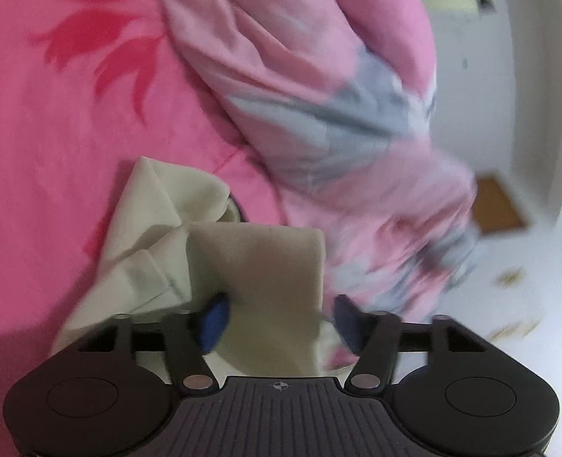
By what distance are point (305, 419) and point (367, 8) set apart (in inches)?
14.03

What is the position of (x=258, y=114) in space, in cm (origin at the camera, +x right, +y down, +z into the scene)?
(-1.9, -9.7, 22.9)

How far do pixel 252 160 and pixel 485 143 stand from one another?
2.804 m

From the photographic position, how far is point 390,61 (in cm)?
31.9

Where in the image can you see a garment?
[258,272]

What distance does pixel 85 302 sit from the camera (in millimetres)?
89

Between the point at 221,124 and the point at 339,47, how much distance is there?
13.8 centimetres

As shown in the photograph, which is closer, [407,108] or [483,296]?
[407,108]

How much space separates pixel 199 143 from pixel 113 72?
0.096 meters

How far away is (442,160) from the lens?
13.49 inches

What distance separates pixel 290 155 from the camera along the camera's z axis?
0.907ft

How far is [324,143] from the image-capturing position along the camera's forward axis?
258 millimetres

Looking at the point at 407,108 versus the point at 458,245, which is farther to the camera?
the point at 458,245

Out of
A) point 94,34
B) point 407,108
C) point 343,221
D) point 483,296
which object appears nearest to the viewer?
point 94,34

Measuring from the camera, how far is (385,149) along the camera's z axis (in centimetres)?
28.3

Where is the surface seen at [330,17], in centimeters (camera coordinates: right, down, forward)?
(4.8, -20.5, 21.6)

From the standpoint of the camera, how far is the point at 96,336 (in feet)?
0.246

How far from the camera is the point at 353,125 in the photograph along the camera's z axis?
0.260 meters
